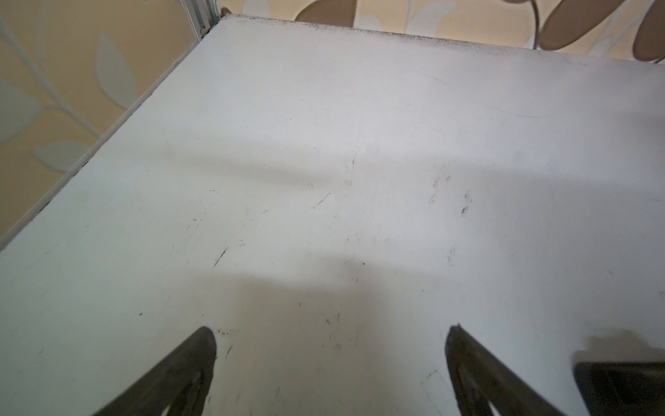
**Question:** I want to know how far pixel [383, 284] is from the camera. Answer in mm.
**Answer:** 150 millimeters

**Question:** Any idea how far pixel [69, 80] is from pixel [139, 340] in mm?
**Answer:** 265 millimeters

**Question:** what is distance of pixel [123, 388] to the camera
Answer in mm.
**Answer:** 120 millimeters

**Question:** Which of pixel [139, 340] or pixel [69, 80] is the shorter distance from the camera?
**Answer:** Pixel [139, 340]

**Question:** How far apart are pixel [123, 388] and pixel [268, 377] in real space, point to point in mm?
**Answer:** 75 millimeters

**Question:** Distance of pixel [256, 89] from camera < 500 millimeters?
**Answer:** Yes

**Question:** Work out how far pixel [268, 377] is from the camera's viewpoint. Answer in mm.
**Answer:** 124 millimeters

